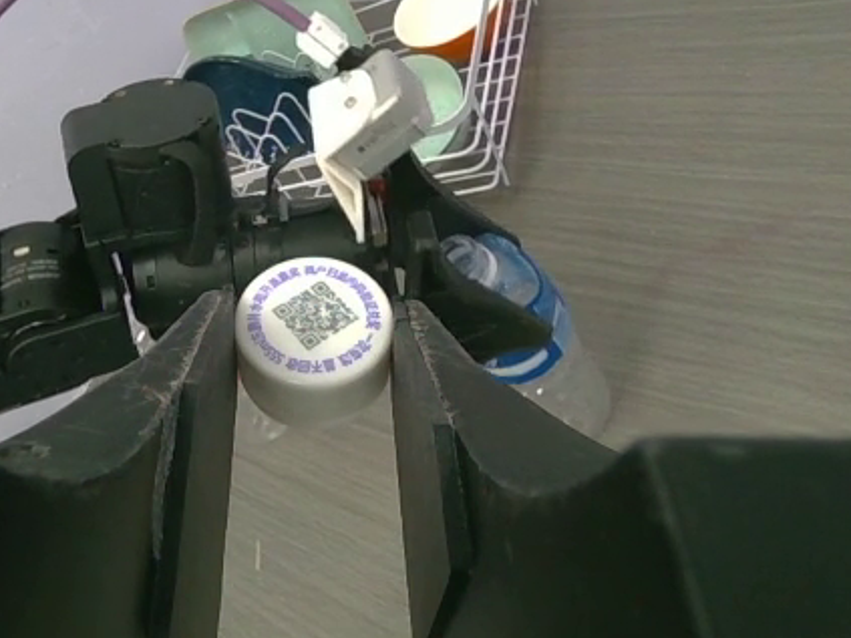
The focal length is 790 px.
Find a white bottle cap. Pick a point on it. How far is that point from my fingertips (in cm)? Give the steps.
Where the fingertips would meet: at (317, 317), depth: about 14.9 cm
White bottle cap: at (314, 314), depth: about 13.9 cm
Forward = object depth - fingertip depth = 13.9 - 14.9 = -1.0 cm
Right of the fingertips: about 0.0 cm
Down from the fingertips: about -0.2 cm
Total distance = sqrt(forward^2 + right^2 + down^2) = sqrt((-1.0)^2 + 0.0^2 + (-0.2)^2) = 1.0 cm
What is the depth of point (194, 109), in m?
0.348
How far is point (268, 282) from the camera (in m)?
0.144
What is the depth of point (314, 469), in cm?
63.2
